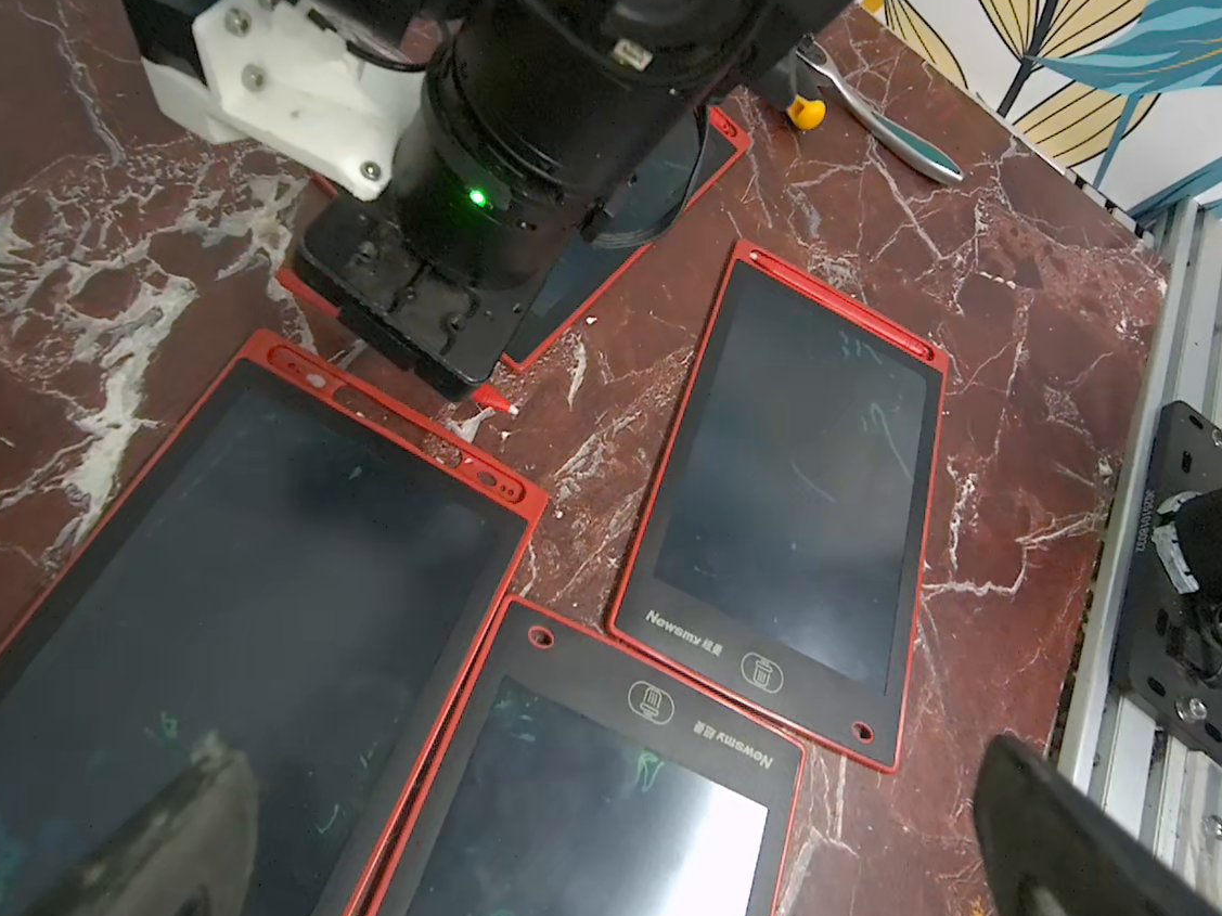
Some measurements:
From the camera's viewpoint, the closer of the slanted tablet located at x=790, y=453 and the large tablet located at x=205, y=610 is the large tablet.
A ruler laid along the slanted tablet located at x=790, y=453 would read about 0.221 m.
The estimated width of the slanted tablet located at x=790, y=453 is 0.144 m.
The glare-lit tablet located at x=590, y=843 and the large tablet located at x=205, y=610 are 0.164 m apart.
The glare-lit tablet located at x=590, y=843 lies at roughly 0.273 m from the camera.
